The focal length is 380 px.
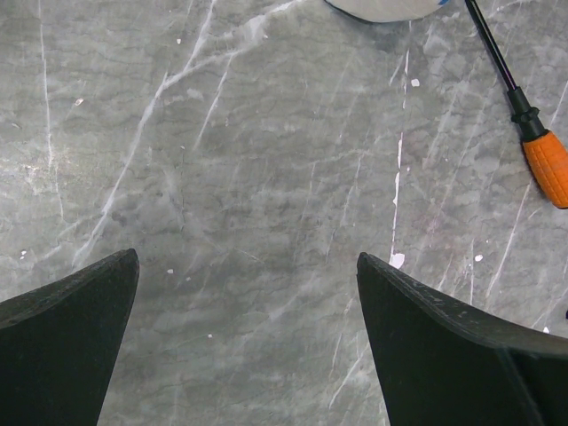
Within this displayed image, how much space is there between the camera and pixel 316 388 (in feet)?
0.813

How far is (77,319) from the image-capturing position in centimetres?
9.8

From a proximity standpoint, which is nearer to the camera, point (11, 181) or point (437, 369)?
point (437, 369)

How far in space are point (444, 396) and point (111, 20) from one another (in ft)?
0.704

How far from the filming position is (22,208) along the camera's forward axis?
0.581ft

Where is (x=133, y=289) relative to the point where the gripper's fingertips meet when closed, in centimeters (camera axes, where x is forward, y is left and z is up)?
(-0.5, 4.3, -1.1)

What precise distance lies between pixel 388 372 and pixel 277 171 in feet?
0.464

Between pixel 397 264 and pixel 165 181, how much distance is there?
0.547 feet

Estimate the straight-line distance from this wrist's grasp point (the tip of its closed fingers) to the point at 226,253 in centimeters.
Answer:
7.4

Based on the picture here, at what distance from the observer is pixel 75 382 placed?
9.7 centimetres

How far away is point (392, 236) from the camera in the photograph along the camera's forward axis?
0.885 feet

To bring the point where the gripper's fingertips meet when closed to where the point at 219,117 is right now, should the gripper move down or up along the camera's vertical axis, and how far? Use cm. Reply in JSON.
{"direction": "up", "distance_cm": 7.3}

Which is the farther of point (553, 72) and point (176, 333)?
point (553, 72)

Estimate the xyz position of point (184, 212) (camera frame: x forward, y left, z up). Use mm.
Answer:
(210, 56, 0)

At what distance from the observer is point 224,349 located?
222 millimetres

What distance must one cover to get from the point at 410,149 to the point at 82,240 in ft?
0.714

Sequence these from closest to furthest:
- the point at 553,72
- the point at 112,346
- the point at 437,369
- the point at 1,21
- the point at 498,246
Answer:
1. the point at 437,369
2. the point at 112,346
3. the point at 1,21
4. the point at 498,246
5. the point at 553,72

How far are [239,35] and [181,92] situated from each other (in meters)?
0.049

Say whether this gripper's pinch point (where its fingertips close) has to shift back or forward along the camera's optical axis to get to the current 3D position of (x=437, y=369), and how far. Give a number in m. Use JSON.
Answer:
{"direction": "back", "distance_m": 0.063}

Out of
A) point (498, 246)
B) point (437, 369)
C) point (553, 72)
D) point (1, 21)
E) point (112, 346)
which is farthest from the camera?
point (553, 72)

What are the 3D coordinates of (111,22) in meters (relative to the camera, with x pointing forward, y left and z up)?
(0.191, 0.089, 0.098)

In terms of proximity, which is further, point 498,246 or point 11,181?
point 498,246

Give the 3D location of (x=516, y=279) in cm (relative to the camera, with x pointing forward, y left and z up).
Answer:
(32.4, -19.1, -5.4)

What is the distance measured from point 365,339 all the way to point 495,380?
20.6cm

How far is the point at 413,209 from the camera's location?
0.277 m

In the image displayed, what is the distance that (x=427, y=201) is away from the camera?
0.926ft

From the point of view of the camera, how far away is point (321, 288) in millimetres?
248
